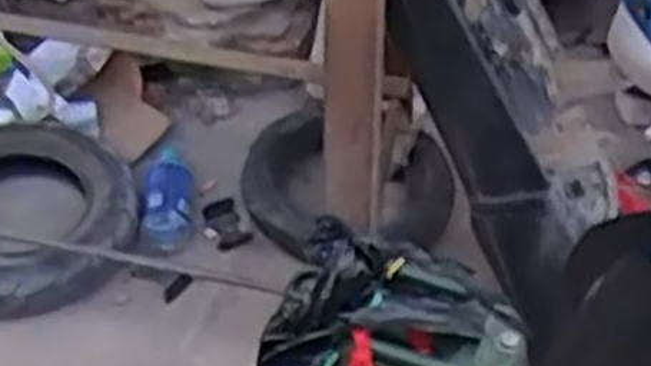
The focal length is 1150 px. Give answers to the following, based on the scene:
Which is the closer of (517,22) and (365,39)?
(365,39)

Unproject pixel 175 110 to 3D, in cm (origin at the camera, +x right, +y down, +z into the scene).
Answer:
(-27.5, -13.2, 211.1)

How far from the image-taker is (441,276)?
1.32 m

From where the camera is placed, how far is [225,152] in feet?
6.69

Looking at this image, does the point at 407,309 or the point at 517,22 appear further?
the point at 517,22

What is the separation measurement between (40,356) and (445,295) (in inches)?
27.66

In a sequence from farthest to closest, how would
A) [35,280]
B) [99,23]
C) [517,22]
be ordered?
[99,23], [35,280], [517,22]

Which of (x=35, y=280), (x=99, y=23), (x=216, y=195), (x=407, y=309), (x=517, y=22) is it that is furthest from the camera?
(x=99, y=23)

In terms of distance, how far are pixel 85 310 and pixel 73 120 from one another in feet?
1.31

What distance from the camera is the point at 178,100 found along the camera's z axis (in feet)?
6.97

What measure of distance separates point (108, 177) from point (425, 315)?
0.79 meters

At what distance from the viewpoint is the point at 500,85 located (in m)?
1.43

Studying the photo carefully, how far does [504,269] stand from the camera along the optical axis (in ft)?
4.87

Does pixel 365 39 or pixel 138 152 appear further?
pixel 138 152

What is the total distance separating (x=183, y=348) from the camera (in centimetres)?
169.9

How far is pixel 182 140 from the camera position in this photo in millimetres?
2053

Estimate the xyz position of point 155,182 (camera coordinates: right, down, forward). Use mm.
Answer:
(-279, -1, 1889)

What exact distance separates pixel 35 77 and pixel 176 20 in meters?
0.28

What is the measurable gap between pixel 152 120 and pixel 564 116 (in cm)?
81.6

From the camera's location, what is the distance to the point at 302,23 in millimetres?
2142

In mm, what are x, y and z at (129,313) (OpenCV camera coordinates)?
(-301, 201, 1765)

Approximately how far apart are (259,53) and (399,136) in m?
0.38

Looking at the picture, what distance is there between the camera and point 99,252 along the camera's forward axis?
1766 millimetres
